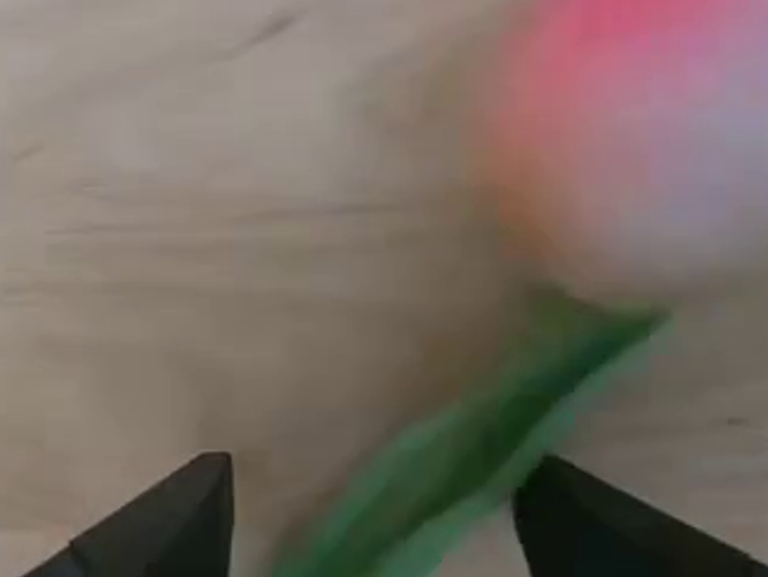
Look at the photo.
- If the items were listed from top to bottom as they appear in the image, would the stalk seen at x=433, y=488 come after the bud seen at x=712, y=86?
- Yes
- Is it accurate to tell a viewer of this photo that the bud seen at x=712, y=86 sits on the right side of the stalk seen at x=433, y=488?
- Yes
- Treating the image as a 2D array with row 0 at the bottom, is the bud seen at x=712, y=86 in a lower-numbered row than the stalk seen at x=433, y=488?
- No
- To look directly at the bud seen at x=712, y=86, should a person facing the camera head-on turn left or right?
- Left
